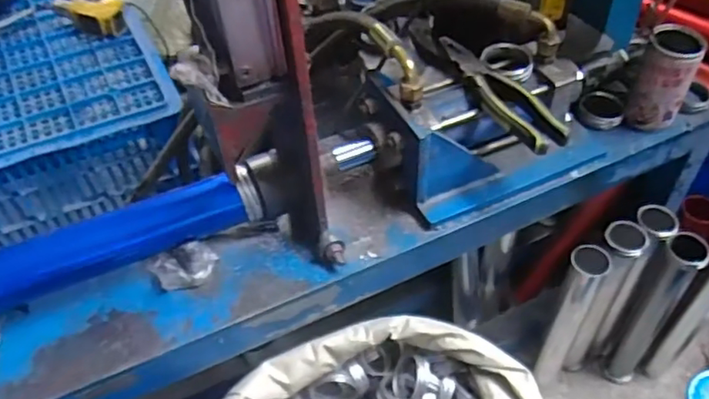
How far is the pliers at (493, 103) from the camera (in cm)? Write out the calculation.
Edges: (438, 39), (564, 144)
Real size across the view: about 17.5 cm
Size in the image = sqrt((564 - 438)^2 + (144 - 39)^2) = 164 px
Focal length: about 590 px
Distance = focal length * real size / size in the image = 590 * 17.5 / 164 = 63.0 cm
